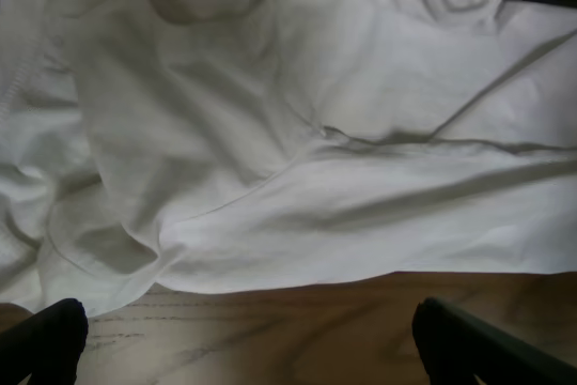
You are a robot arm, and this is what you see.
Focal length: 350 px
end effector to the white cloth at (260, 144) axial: 15 cm
